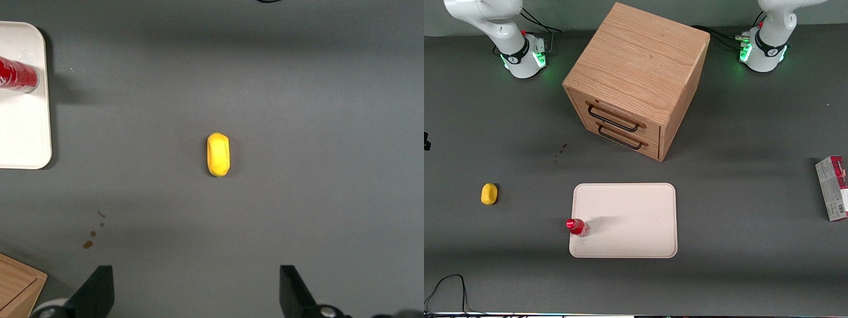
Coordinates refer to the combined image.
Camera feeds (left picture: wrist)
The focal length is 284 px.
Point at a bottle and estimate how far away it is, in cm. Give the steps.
Location: (6, 71)
Opposite edges: (0, 87), (7, 58)
Size in pixels = sqrt((7 - 0)^2 + (87 - 58)^2) = 30 px
Real size ≈ 4.8 cm
Depth = focal length * real size / size in pixels = 284 * 4.8 / 30 = 45.4 cm
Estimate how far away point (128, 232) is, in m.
0.584
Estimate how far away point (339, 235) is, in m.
0.606
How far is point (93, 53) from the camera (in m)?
0.522
